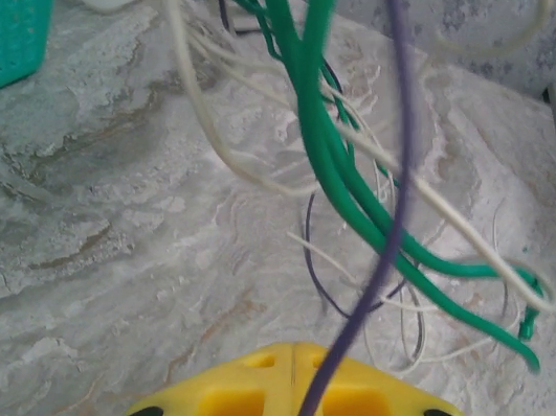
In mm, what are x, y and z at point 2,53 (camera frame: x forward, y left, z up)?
(227, 151, 85)

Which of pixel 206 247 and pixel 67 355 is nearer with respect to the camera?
pixel 67 355

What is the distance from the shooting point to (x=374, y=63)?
15.27 inches

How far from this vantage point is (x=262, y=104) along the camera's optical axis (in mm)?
302

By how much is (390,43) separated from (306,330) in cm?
34.5

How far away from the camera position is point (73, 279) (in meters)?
0.183

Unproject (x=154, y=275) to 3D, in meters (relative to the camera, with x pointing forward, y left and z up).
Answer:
(0.193, 0.058, -0.032)

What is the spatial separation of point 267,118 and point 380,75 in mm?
143

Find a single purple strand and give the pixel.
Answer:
(407, 117)

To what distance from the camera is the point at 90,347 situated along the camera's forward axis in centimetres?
16.6

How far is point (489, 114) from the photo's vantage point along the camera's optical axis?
1.235 feet

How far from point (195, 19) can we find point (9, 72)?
0.168m

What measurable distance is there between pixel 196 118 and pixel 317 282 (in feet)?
0.453

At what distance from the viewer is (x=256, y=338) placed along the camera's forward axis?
0.605ft

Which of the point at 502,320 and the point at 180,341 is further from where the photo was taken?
the point at 502,320

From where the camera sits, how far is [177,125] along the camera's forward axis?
265mm

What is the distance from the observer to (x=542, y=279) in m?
0.240

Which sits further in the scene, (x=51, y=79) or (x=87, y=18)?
(x=87, y=18)
